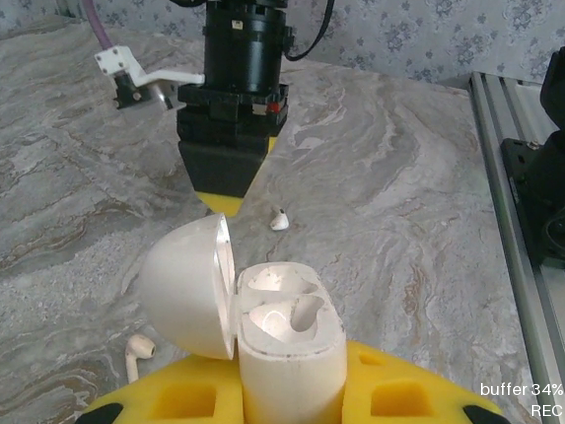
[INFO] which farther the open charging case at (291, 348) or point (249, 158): Point (249, 158)
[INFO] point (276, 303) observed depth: 3 inches
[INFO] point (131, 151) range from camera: 16 inches
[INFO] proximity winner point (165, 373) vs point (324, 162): Point (165, 373)
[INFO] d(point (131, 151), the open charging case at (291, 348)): 15 inches
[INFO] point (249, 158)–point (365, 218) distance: 6 inches
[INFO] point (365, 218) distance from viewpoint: 14 inches
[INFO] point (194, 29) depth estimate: 28 inches
